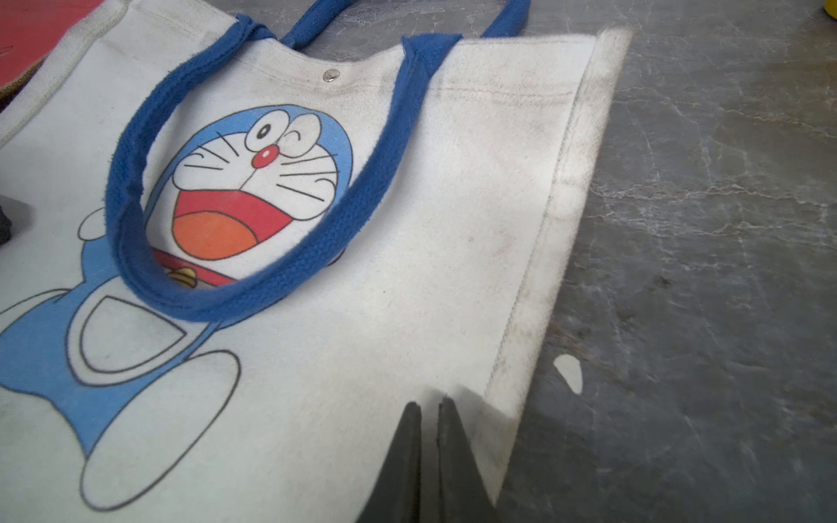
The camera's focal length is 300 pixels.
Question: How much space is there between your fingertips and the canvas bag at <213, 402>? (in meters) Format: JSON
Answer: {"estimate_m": 0.077}

